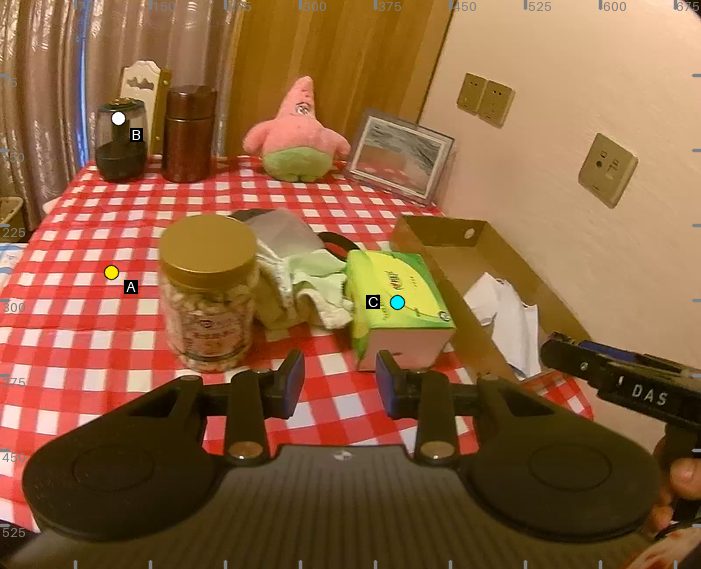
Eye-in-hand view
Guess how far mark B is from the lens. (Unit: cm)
~48.0 centimetres
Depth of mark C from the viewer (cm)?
~33.7 centimetres
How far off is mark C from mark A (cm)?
~38.9 centimetres
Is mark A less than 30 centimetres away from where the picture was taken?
nope
